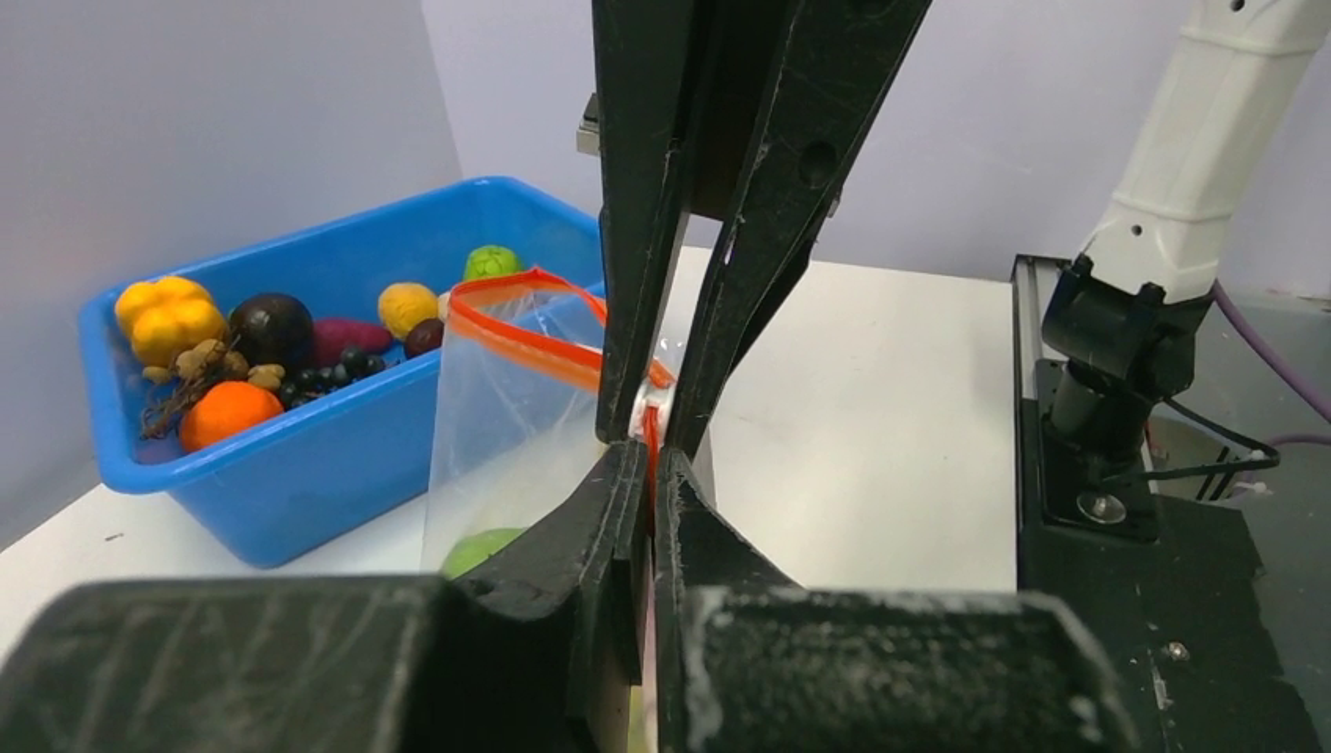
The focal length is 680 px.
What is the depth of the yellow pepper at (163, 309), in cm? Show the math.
Real span ≈ 5.8 cm
Edge pixels: (149, 282), (185, 348)
Span in the image = √((185 − 149)² + (348 − 282)²) = 75 px
Distance = focal length × real span / span in the image = 680 × 5.8 / 75 = 52.6 cm
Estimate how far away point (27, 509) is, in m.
0.542
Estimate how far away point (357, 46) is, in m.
0.769
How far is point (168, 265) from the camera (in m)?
0.616
